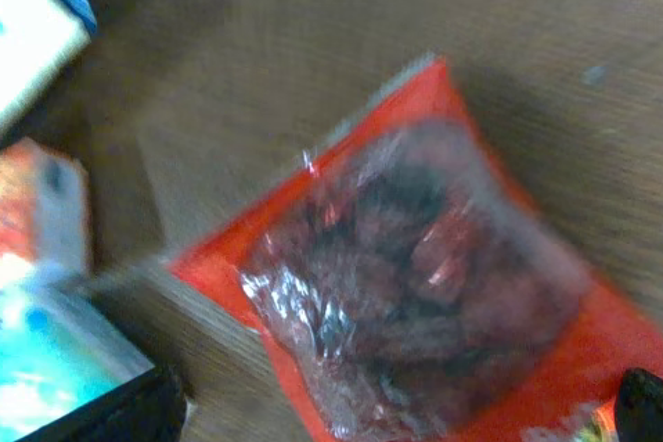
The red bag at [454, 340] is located 2.2 cm from the end effector's fingertips.
